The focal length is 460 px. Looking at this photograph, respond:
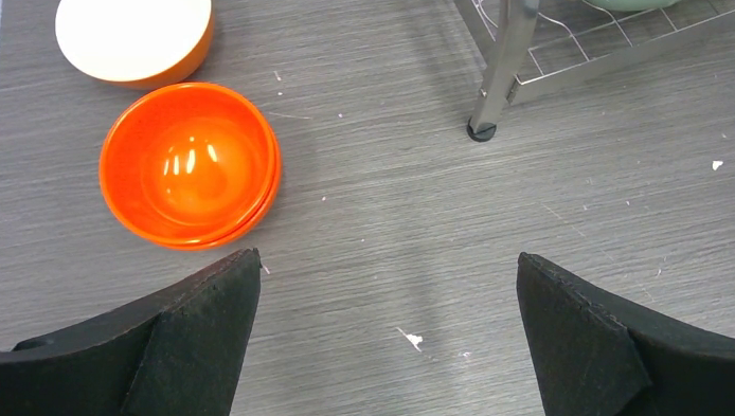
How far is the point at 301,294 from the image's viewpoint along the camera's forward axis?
13.50 inches

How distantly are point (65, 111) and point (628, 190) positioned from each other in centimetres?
46.7

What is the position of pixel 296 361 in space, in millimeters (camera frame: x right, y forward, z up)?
(-51, 330, -110)

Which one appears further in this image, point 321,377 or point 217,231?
point 321,377

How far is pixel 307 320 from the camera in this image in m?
0.338

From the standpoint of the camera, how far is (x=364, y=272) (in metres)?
0.344

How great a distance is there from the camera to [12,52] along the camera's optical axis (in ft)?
1.370

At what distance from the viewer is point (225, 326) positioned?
0.395ft

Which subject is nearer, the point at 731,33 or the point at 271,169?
the point at 271,169

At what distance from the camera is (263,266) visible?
35.1 cm

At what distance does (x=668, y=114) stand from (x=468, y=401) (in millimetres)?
282

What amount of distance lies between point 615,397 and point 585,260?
0.280m

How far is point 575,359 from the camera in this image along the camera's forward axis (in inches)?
3.88

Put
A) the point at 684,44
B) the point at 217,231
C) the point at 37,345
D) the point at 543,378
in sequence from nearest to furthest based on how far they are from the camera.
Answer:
the point at 37,345 → the point at 543,378 → the point at 217,231 → the point at 684,44

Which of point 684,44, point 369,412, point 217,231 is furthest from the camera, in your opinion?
point 684,44

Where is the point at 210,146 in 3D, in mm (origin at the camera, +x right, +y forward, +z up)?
(-110, 329, 43)

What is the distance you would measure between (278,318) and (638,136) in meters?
0.319

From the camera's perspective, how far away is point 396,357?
0.326 metres

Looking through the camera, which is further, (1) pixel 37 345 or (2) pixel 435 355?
(2) pixel 435 355

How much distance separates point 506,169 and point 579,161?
6.0 cm

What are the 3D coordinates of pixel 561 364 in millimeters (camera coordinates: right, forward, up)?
(47, 107, -38)

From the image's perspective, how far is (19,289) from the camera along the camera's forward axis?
35.9 centimetres

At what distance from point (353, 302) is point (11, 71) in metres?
0.360
